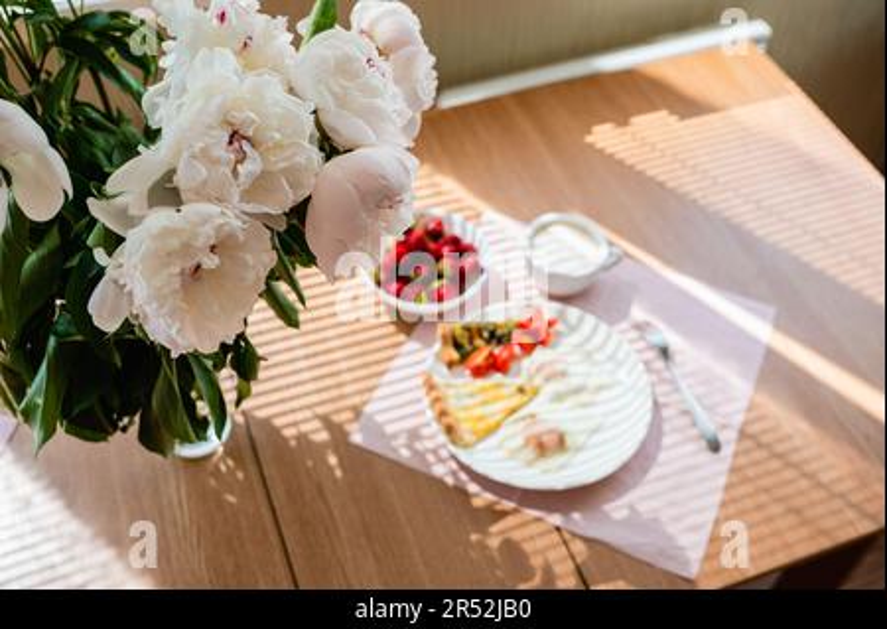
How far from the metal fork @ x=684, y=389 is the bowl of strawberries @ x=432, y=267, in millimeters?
320 mm.
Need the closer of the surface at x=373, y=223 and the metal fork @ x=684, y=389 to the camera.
The surface at x=373, y=223.
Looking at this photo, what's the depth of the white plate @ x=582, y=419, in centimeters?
173.6 cm.
